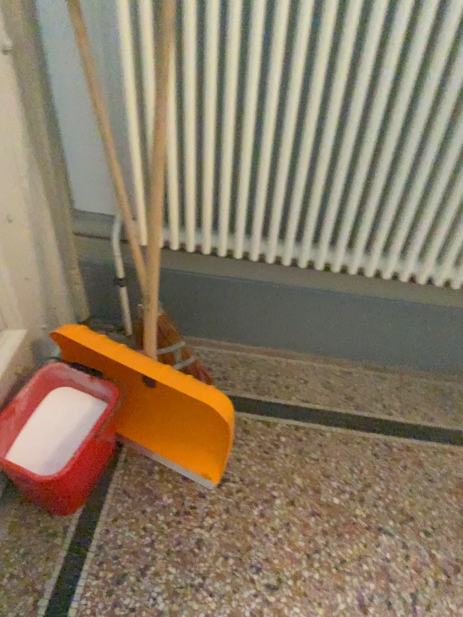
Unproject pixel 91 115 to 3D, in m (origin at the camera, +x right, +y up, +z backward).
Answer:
(-0.36, 0.49, -1.33)

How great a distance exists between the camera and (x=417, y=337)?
163 cm

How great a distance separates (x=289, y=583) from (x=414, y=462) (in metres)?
0.51

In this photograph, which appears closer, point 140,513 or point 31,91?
point 31,91

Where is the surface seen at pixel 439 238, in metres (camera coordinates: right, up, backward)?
(0.52, 0.16, -1.28)

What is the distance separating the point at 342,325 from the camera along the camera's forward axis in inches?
64.9

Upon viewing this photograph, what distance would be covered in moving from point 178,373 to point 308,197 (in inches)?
21.9

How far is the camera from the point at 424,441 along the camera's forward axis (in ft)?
5.03

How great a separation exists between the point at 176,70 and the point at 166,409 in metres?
0.89

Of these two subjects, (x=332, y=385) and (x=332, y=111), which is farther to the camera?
(x=332, y=385)

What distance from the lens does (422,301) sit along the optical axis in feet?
4.98

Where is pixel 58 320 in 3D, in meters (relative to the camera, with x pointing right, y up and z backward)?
(-0.54, -0.06, -1.58)

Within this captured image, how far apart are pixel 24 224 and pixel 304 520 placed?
1.06 metres

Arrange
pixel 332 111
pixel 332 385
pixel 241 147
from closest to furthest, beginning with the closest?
pixel 332 111, pixel 241 147, pixel 332 385

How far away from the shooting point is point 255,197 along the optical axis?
1319mm

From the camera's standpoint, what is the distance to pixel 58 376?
136cm

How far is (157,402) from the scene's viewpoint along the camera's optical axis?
1.45 metres

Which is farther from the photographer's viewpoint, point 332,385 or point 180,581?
point 332,385

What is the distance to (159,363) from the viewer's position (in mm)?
1300

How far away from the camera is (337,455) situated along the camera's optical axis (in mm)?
1488

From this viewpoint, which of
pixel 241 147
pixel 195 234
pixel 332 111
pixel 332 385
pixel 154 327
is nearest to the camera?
pixel 332 111

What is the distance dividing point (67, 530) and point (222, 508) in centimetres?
40

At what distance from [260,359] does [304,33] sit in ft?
3.34
